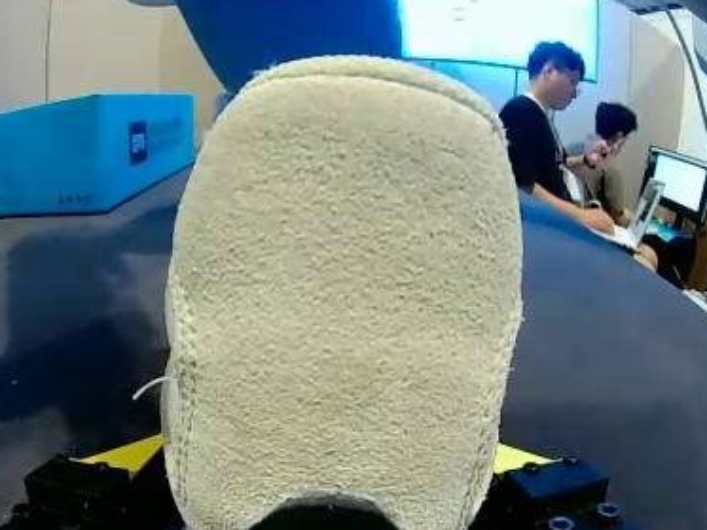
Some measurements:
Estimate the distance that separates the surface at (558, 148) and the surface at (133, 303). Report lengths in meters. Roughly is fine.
1.53 m
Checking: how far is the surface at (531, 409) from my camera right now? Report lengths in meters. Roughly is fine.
0.17 m
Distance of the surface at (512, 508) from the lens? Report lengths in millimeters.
64 mm
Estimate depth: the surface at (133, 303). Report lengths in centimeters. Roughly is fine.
22 cm
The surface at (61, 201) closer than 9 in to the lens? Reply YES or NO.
NO
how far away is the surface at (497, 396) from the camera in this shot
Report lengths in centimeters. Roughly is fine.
6 cm
